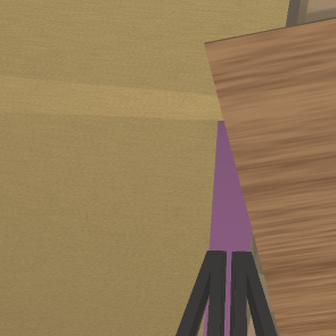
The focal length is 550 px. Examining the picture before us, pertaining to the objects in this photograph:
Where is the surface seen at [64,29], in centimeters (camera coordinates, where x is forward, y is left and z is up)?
(102.7, 18.6, 25.2)

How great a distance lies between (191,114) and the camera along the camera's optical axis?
1.103m

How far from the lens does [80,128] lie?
1.154m

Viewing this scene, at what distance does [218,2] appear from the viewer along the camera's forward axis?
3.151 feet

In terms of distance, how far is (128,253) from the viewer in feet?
4.473

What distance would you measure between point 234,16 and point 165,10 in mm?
124

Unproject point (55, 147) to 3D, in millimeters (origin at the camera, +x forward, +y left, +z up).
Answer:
(1191, 236, 43)

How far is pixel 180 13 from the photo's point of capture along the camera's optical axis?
3.217ft

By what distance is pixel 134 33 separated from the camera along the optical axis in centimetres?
101.5

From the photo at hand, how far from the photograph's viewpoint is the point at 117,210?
1280mm

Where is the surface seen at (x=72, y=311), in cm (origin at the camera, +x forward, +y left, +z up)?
(152.2, 25.9, -39.3)

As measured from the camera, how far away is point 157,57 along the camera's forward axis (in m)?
1.038

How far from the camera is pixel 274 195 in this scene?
192 millimetres
